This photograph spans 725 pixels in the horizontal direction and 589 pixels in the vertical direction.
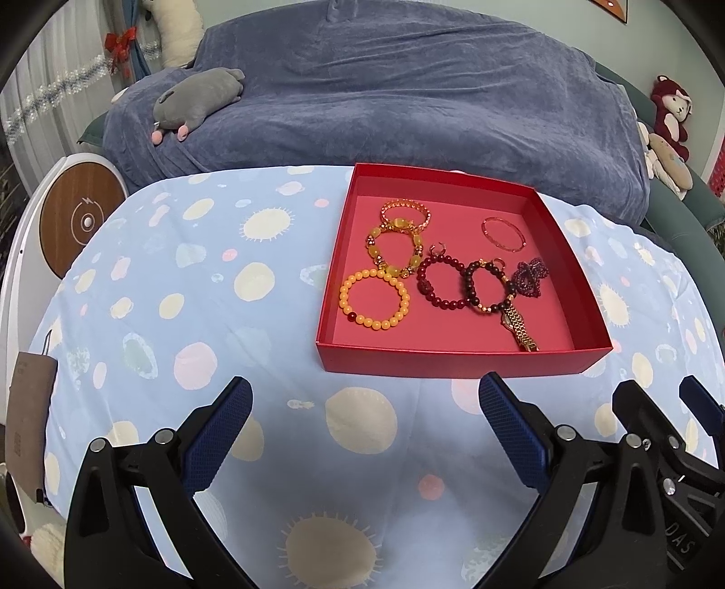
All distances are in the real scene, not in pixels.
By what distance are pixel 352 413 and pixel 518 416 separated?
13.9 cm

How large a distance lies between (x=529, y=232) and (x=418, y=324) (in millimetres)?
218

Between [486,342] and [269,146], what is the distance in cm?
80.9

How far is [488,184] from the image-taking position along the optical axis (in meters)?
0.31

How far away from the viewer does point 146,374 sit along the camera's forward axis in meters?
0.20

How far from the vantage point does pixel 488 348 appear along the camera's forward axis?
0.22 meters

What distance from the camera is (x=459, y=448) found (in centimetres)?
17.1

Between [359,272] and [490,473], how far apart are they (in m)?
0.21

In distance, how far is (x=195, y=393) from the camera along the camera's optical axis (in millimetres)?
191

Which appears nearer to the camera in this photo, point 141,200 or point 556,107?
point 141,200

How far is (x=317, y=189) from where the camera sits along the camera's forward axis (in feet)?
1.20

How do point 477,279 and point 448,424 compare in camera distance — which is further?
point 477,279

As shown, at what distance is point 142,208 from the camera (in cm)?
36.9

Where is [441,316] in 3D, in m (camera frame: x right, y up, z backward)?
(0.069, -0.019, -0.240)

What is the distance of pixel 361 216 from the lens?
32.1cm

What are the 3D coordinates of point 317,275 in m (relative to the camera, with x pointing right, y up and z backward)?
(-0.045, 0.018, -0.268)

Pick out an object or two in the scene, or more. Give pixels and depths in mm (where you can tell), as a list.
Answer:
- yellow stone bracelet (395, 252)
- thin pink bangle (504, 234)
- orange bead bracelet (375, 299)
- gold-orange bangle (404, 213)
- shallow red box (458, 358): 172 mm
- gold watch (519, 326): 224 mm

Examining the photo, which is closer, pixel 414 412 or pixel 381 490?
pixel 381 490
